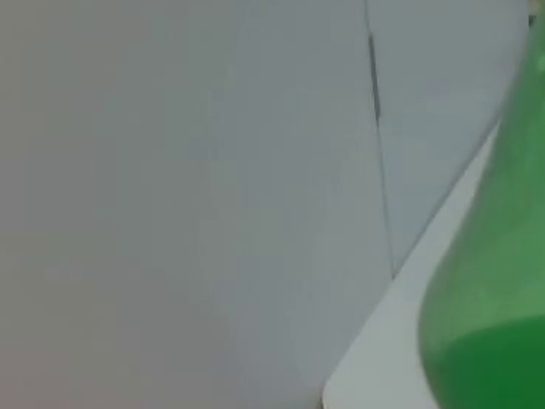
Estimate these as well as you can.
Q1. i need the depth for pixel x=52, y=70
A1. 0.24 m.

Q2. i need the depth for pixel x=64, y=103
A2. 0.25 m.

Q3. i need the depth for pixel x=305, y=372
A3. 0.40 m.

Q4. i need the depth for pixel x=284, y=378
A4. 0.38 m.

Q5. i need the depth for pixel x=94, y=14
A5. 0.26 m.

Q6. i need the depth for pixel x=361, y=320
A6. 0.46 m.

